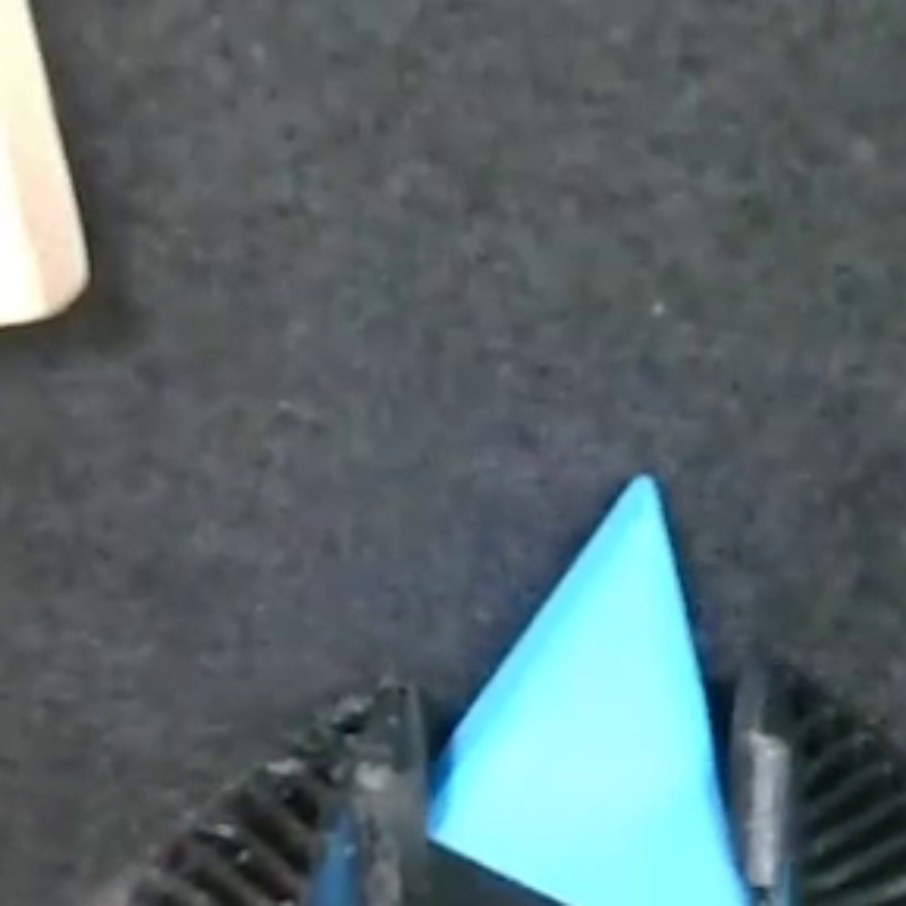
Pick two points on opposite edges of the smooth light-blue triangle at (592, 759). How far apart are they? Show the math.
Physical size ≈ 2.4 cm
Edge pixels: (433, 794), (711, 733)
Size in the image = √((711 − 433)² + (794 − 733)²) = 285 px
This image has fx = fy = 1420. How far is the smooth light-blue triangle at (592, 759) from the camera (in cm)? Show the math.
Distance = focal length × physical size / size in the image = 1420 × 2.4 / 285 = 12.0 cm
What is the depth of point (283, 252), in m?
0.10
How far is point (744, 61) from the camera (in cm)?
9.6
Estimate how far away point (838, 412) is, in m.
0.11
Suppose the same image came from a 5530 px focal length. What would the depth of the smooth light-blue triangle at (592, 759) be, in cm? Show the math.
Distance = focal length × physical size / size in the image = 5530 × 2.4 / 285 = 46.6 cm
